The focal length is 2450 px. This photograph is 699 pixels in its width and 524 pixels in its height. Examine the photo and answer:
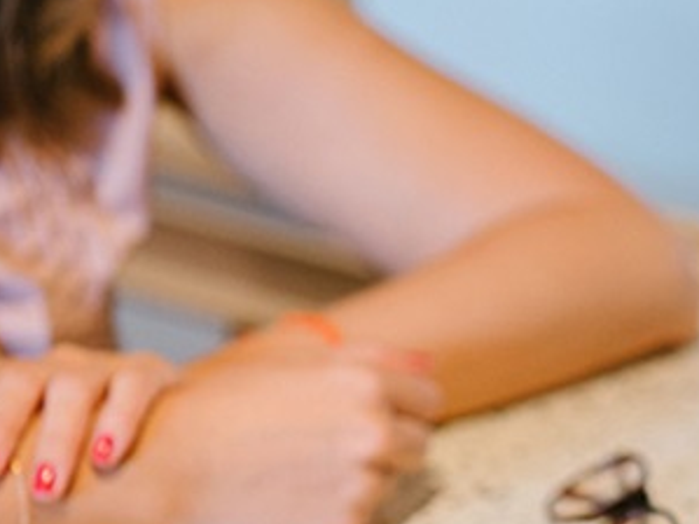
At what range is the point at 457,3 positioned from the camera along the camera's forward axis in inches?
82.6

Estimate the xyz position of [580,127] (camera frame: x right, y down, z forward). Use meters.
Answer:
(0.19, -0.11, 2.01)

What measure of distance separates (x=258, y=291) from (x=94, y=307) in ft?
1.61

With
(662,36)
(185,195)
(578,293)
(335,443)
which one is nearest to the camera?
(335,443)

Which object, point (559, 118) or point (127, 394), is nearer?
point (127, 394)

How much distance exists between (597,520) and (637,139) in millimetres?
723

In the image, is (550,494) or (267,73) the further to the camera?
(267,73)

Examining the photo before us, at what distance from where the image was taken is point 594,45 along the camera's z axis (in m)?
1.97

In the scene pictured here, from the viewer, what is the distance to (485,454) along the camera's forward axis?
4.58 feet

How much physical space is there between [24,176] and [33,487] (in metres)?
0.33

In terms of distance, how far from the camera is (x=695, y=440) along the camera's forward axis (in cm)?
140

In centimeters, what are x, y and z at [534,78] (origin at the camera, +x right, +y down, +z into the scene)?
(15, -15, 205)

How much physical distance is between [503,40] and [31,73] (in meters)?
0.65

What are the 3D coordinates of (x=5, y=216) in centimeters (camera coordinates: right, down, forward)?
(-20, -3, 149)

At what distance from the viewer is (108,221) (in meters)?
1.53

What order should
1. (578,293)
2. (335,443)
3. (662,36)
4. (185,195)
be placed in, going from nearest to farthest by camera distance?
(335,443) < (578,293) < (662,36) < (185,195)

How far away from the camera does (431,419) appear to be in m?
1.36

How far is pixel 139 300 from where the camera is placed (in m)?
2.12

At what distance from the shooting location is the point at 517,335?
4.77 feet

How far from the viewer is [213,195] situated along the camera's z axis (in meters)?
2.23

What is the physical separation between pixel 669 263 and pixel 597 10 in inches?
17.9

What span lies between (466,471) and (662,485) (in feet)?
0.37

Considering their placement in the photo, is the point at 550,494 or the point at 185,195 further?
the point at 185,195
